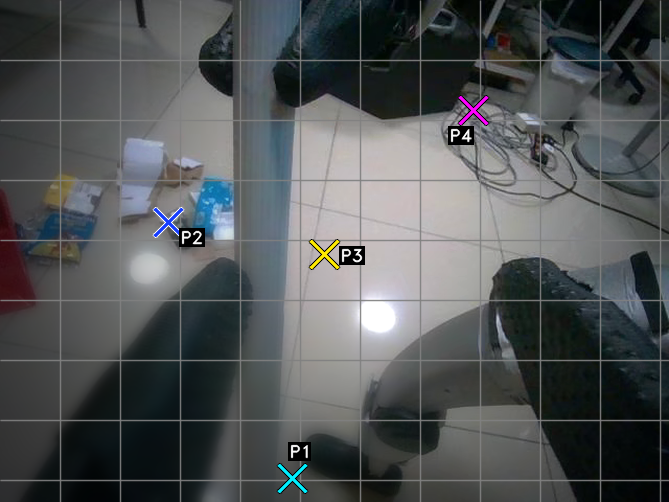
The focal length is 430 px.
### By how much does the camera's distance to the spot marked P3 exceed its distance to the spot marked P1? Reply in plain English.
The spot marked P3 is farther from the camera than the spot marked P1 by 0.367 m.

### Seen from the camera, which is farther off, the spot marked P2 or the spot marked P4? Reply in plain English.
Looking at the spot marked P2 and the spot marked P4, the one further back is the spot marked P4.

